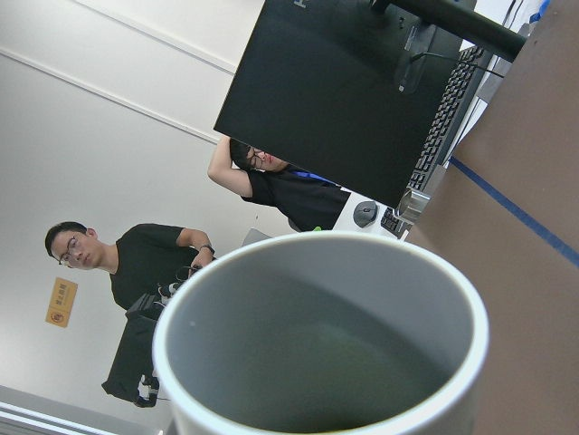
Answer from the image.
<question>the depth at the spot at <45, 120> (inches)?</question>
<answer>Estimated at 98.1 inches.</answer>
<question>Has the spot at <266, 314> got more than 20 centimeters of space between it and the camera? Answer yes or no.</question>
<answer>no</answer>
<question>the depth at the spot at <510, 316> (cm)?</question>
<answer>About 41.1 centimeters from the camera.</answer>
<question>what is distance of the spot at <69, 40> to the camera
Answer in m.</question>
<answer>Depth: 2.335 meters.</answer>
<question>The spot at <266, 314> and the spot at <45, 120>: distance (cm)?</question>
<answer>Somewhere around 282.0 centimeters.</answer>
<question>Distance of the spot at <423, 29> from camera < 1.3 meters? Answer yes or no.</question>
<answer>yes</answer>
